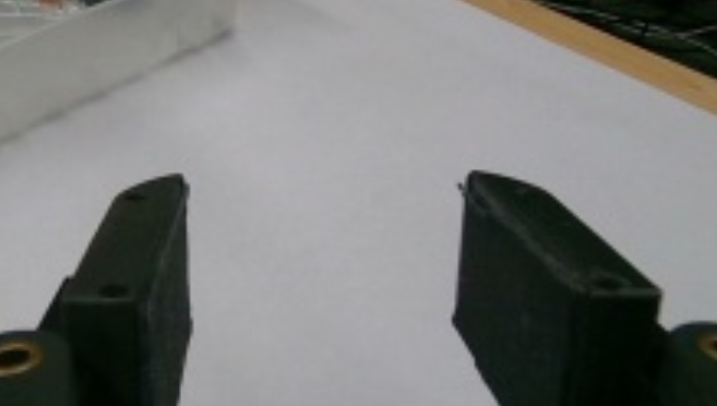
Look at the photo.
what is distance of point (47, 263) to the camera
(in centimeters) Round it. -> 26 cm.
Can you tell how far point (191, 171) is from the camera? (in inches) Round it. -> 12 in.
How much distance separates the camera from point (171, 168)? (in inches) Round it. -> 12 in.
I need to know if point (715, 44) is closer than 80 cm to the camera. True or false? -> False.
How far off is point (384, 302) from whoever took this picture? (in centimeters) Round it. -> 27 cm.
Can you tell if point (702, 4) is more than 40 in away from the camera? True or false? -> True.
